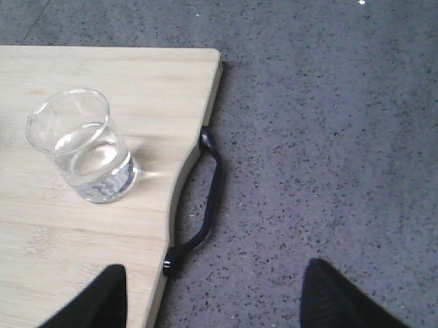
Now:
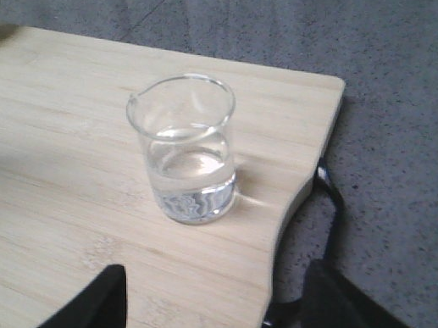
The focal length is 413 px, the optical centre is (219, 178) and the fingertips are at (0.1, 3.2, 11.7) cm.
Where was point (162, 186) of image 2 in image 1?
[75, 181]
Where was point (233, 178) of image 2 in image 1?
[128, 160]
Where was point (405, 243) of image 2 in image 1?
[269, 181]
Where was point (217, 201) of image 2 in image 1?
[122, 180]
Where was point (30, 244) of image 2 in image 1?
out of view
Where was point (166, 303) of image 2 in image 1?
[94, 266]
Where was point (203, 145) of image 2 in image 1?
[101, 139]
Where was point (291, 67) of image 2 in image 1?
[178, 41]
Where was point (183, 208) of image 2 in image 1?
[97, 192]
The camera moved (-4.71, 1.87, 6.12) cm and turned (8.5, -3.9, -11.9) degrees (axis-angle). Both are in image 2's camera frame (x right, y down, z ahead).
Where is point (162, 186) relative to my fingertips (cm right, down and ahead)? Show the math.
Match in image 1: (75, 181)
Lens distortion: small
Without the rotation = (75, 181) rotated by (-8.5, 3.9, 11.9) degrees = (101, 215)
Disparity in x = 101 - 162 = -61 px
Pixels from centre = 101 - 219 = -118 px
Depth = (focal length · move right - pixels from centre · move ahead) / disparity = (413 · (-4.71) - (-118) · 6.12) / (-61) = (-1945.23 - (-722.16)) / (-61) = -1223.07 / (-61) = 20.1 cm
Right of the camera = (x - centre x) · depth / focal length = (162 - 219) · 20.1 / 413 = -2.8 cm
Down from the camera = (y - centre y) · depth / focal length = (186 - 178) · 20.1 / 413 = 0.4 cm
From the fingertips = (right, down, depth) - fingertips = (-2.8, 0.4, 20.1) - (0.1, 3.2, 11.7) = (-2.9, -2.8, 8.4) cm
Between the fingers? no
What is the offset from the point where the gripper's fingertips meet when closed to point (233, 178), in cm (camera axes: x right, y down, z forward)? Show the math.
Match in image 1: (128, 160)
Lens distortion: small
Without the rotation = (128, 160) rotated by (-8.5, 3.9, 11.9) degrees = (156, 206)
Disparity in x = 156 - 233 = -77 px
Pixels from centre = 156 - 219 = -63 px
Depth = (focal length · move right - pixels from centre · move ahead) / disparity = (413 · (-4.71) - (-63) · 6.12) / (-77) = (-1945.23 - (-385.56)) / (-77) = -1559.67 / (-77) = 20.3 cm
Right of the camera = (x - centre x) · depth / focal length = (233 - 219) · 20.3 / 413 = 0.7 cm
Down from the camera = (y - centre y) · depth / focal length = (178 - 178) · 20.3 / 413 = 0.0 cm
From the fingertips = (right, down, depth) - fingertips = (0.7, 0.0, 20.3) - (0.1, 3.2, 11.7) = (0.6, -3.2, 8.6) cm
Between the fingers? no
